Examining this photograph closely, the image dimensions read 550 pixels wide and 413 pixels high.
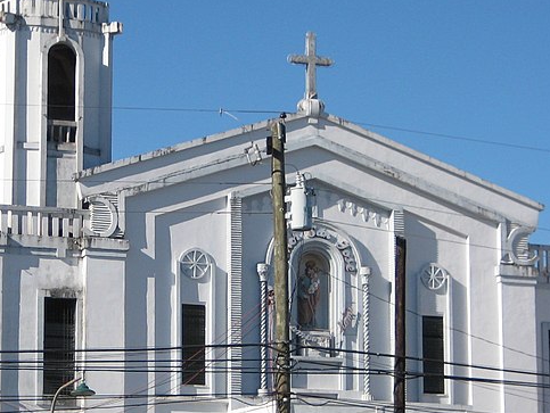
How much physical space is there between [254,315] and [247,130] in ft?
16.2

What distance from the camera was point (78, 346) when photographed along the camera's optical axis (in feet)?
131

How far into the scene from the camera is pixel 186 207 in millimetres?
41415

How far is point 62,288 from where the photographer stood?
40065mm

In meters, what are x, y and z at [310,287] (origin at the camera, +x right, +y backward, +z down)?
(0.92, -41.90, 2.11)

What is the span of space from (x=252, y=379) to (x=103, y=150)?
7.55m

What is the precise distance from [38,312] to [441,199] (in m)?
11.5

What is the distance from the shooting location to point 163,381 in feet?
132

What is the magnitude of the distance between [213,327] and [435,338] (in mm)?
6220

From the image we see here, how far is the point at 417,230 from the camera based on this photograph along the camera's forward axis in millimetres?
43592

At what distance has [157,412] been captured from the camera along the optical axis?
40.0 m

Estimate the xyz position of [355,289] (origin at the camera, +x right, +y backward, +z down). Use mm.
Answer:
(2123, -42224, 2188)

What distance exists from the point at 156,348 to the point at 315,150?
696cm

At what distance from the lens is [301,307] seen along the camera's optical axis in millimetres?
41643

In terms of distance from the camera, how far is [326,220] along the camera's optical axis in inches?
1671

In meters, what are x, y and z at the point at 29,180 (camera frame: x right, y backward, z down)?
(-6.55, -42.43, -0.71)

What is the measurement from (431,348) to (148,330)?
7.77 metres

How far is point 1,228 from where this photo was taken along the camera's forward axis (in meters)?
39.8
